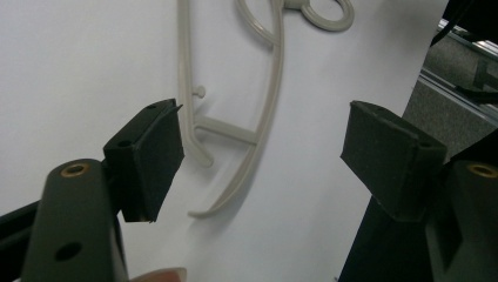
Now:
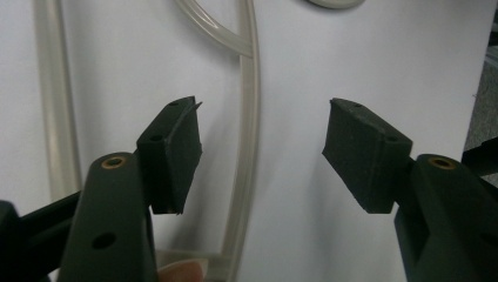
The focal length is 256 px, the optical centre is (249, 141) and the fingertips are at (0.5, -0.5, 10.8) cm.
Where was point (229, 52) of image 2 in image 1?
[267, 43]
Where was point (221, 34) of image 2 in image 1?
[264, 32]
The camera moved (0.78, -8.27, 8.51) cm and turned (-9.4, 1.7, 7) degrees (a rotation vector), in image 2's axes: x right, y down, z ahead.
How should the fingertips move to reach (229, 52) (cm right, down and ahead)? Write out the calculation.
Same point in image 1: (267, 43)
Lens distortion: small
Corrected for the turn = (267, 43) rotated by (9.4, -1.7, -7) degrees = (245, -10)
Shift in y = -10 - 52 = -62 px
Pixels from centre = -10 - 141 = -151 px
Depth = (focal length × move down - pixels from centre × move ahead) / shift = (256 × (-8.27) - (-151) × 8.51) / (-62) = (-2117.12 - (-1285.01)) / (-62) = -832.11 / (-62) = 13.4 cm
Right of the camera = (x - centre x) × depth / focal length = (229 - 249) × 13.4 / 256 = -1.0 cm
Down from the camera = (y - centre y) × depth / focal length = (52 - 141) × 13.4 / 256 = -4.7 cm
From the fingertips = (right, down, depth) - fingertips = (-1.0, -4.7, 13.4) - (0.5, -0.5, 10.8) = (-1.5, -4.2, 2.6) cm
Between the fingers? no
